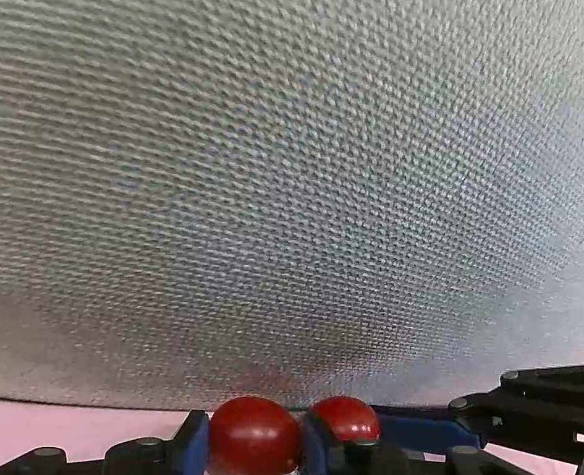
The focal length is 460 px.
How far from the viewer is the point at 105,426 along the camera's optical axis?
0.478ft

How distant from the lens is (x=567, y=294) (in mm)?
205

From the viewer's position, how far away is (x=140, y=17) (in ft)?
0.275

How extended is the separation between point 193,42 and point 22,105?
0.039m

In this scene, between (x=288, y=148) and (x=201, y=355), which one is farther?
(x=201, y=355)

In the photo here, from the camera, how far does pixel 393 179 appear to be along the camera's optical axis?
0.129 m

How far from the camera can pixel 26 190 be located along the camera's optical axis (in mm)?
96

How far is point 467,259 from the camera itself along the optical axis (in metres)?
0.161

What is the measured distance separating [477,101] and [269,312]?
92mm

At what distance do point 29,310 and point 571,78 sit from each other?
18.5 cm

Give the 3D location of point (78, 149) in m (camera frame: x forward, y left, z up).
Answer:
(0.096, 0.047, 0.021)

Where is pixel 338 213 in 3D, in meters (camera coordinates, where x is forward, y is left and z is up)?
(0.131, -0.013, 0.007)

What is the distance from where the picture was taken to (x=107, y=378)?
14.4 centimetres

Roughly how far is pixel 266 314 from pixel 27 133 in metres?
0.091

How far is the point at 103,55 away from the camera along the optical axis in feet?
0.281

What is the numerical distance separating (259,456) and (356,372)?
64mm

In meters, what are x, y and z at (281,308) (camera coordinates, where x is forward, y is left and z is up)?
(0.147, 0.003, -0.023)

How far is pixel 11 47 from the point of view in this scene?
77 millimetres

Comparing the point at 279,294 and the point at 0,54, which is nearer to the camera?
the point at 0,54

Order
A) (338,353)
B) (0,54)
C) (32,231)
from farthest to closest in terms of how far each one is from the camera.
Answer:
1. (338,353)
2. (32,231)
3. (0,54)

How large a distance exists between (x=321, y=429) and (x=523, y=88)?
0.119 meters

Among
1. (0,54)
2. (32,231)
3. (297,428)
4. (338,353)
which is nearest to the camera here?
(0,54)
